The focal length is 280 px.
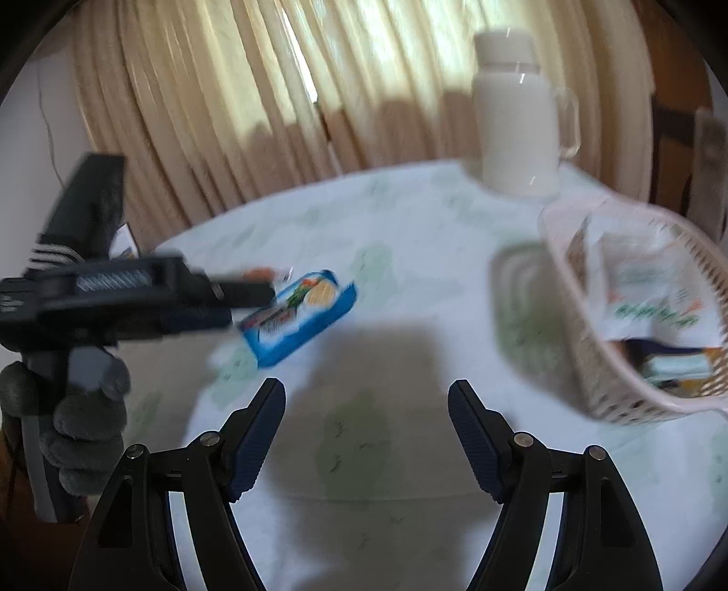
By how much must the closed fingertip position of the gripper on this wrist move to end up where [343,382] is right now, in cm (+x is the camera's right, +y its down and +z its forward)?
(-1.5, 1.3, 5.1)

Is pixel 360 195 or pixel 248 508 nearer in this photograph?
pixel 248 508

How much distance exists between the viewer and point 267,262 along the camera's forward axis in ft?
1.13

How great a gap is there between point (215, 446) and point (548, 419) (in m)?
0.16

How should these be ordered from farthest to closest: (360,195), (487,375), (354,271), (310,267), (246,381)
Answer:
1. (360,195)
2. (310,267)
3. (354,271)
4. (246,381)
5. (487,375)

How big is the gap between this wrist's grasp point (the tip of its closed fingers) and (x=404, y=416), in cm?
4.0

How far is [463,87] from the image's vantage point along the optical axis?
0.65m

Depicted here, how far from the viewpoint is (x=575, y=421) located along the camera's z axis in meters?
0.11

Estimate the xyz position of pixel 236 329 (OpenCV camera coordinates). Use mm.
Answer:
(-126, 21, 255)

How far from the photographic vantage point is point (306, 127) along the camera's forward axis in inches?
28.70

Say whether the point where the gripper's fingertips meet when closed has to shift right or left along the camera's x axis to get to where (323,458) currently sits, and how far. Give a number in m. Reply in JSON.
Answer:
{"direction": "left", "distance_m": 0.025}

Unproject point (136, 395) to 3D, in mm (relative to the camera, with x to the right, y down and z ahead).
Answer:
(-248, 95, 217)

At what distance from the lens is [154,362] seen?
0.823 feet

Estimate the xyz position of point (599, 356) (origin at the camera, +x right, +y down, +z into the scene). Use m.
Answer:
(0.087, 0.018, 0.076)

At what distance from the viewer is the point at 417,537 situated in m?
0.10

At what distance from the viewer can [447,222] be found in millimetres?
306

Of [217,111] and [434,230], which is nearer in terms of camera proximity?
[434,230]

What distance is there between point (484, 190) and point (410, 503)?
392mm

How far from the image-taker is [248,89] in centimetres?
66.9

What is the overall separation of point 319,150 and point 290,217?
484 millimetres

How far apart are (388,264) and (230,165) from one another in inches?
33.25

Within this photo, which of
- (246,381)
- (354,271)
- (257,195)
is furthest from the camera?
(257,195)

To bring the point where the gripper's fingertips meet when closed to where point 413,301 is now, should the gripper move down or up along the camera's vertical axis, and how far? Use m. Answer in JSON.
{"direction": "up", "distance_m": 0.041}

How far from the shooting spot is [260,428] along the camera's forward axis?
0.09 metres

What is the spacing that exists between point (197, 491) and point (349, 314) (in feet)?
0.61

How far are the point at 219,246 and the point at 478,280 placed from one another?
438mm

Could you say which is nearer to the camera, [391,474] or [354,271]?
[391,474]
